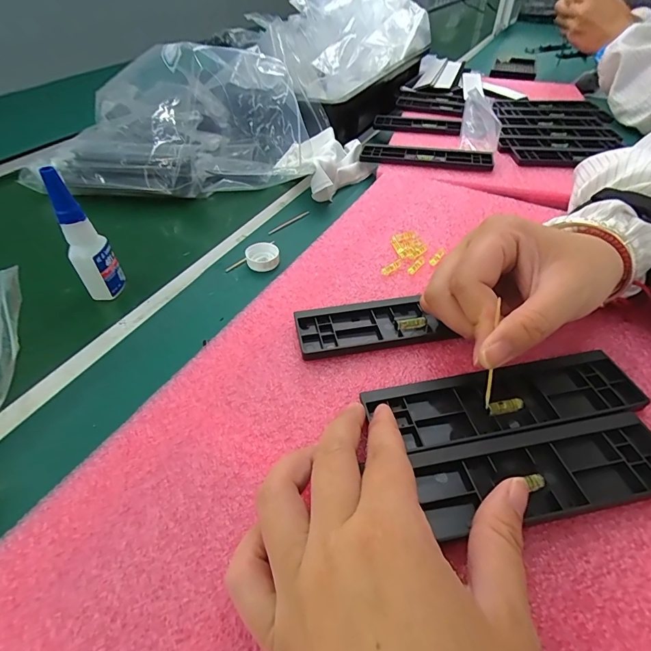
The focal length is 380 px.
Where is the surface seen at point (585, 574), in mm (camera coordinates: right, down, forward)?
(112, 108, 165)

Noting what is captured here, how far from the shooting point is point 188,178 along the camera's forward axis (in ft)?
1.50

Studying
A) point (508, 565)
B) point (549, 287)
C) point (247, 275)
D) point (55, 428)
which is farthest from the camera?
point (247, 275)

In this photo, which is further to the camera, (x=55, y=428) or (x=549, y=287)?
(x=55, y=428)

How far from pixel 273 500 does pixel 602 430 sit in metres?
0.18

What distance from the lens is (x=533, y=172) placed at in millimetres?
459

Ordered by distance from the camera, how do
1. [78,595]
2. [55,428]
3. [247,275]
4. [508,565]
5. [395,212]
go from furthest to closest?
[395,212], [247,275], [55,428], [78,595], [508,565]

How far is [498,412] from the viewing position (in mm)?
220

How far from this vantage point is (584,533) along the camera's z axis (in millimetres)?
176

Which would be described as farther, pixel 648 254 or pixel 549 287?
pixel 648 254

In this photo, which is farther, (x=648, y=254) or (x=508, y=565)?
(x=648, y=254)

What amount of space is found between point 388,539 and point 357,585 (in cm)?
1.7

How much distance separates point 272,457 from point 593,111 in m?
0.72

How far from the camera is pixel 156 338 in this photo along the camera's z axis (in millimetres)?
289

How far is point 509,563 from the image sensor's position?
137 mm

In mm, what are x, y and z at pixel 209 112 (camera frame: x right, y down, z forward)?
(-160, -295, 529)

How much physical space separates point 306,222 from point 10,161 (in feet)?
1.62

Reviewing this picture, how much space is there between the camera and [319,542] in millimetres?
136

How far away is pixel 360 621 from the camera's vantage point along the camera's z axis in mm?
110

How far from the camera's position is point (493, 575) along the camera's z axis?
13.2 centimetres

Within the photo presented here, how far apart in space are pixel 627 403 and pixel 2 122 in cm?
133.2

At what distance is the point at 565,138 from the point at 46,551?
679 mm

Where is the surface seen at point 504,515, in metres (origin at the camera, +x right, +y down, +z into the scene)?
(0.072, 0.077, 0.154)
